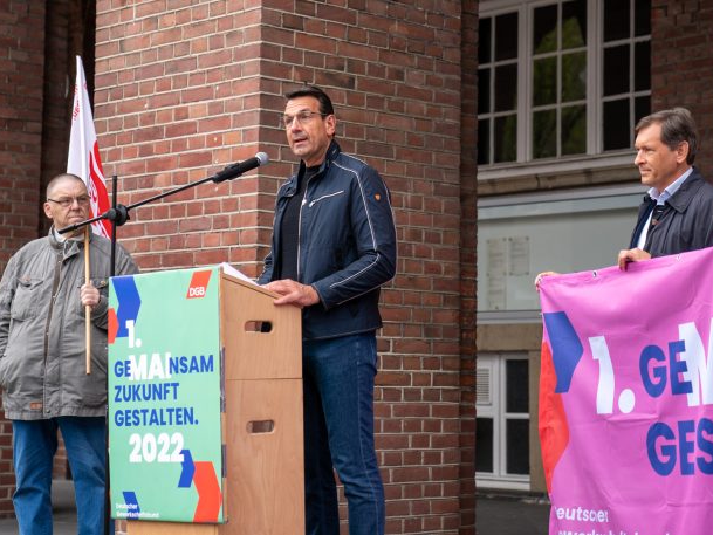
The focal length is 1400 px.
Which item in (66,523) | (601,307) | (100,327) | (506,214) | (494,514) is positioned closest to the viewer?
(601,307)

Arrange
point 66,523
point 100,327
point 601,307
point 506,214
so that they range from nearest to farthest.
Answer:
point 601,307 → point 100,327 → point 66,523 → point 506,214

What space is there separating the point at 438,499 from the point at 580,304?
274cm

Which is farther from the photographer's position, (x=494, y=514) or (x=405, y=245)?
(x=494, y=514)

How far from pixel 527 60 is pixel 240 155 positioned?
811cm

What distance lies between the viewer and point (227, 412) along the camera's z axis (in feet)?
17.1

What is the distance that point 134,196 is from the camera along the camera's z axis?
25.3 ft

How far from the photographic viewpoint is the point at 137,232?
25.2 ft

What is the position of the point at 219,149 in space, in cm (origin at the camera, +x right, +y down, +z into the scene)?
(-71, -61, 723)

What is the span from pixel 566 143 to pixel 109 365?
365 inches

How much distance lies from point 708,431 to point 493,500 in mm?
8908

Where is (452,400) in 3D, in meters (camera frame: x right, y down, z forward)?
(0.54, 0.74, 7.81)

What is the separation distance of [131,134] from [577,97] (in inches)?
289

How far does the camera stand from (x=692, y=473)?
4767 millimetres

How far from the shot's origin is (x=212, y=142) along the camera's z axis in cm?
728

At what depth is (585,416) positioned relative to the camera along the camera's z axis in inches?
203

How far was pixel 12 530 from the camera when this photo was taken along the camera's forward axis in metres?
9.48

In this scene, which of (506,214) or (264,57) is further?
(506,214)

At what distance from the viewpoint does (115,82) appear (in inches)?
312

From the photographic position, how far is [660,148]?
5.13 m

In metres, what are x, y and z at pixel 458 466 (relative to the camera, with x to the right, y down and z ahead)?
(0.57, 1.11, 7.85)

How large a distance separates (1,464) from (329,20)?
4.71m

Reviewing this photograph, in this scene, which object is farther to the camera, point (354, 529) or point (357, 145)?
point (357, 145)
